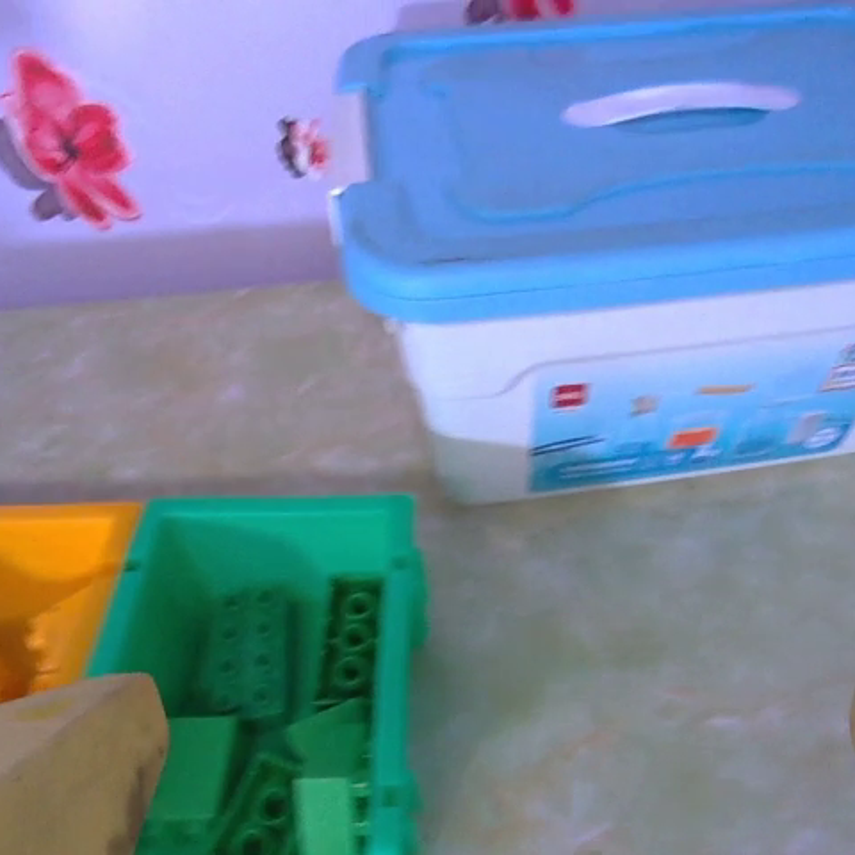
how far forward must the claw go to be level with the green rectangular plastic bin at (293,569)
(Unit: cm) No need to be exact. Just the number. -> 20
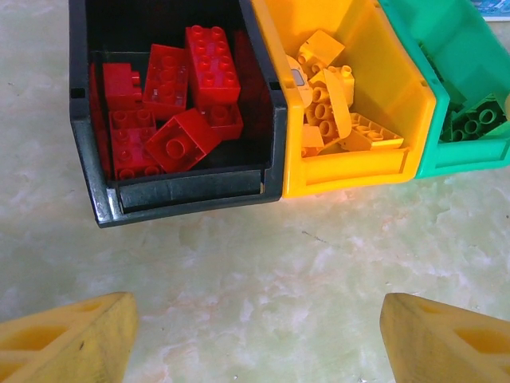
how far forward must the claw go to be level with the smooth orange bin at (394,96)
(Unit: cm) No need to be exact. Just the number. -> 20
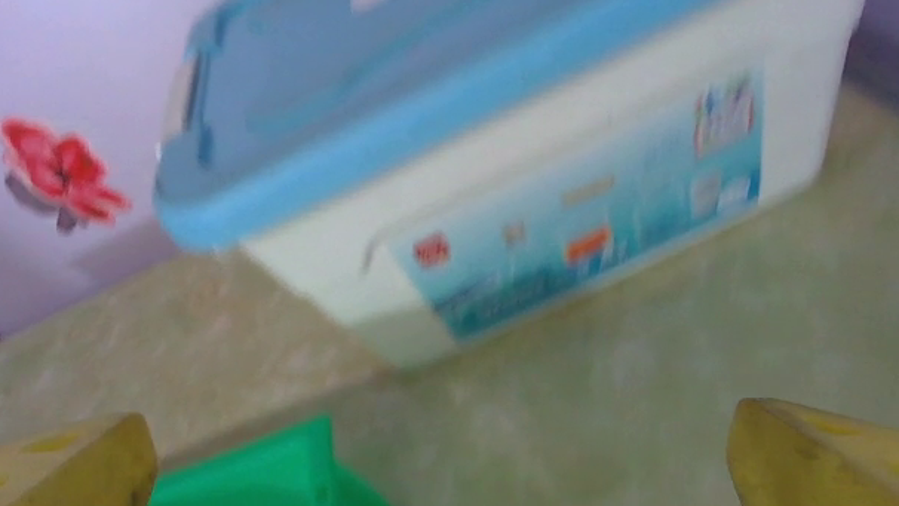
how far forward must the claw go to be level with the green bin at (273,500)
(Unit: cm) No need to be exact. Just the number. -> 13
